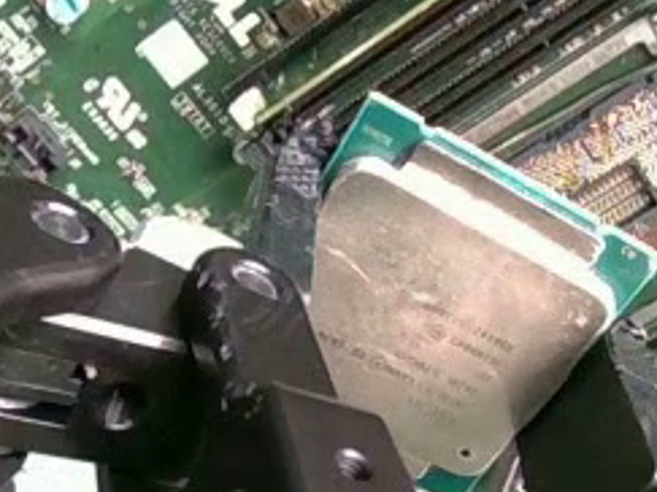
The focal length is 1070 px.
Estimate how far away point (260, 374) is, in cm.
10.2
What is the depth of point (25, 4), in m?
0.25
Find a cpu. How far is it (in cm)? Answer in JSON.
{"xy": [455, 296], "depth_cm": 14.5}
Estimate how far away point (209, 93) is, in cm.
26.3
